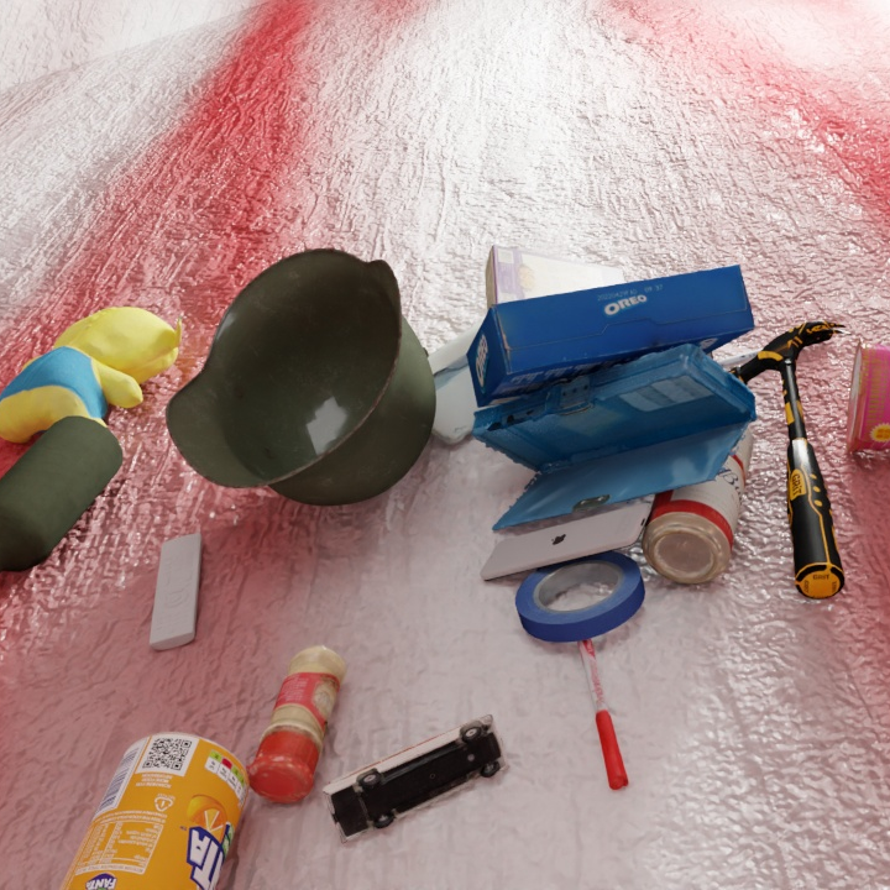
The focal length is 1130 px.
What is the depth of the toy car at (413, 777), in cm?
71.4
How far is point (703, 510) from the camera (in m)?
0.859
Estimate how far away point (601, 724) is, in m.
0.752
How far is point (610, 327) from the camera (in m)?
0.914
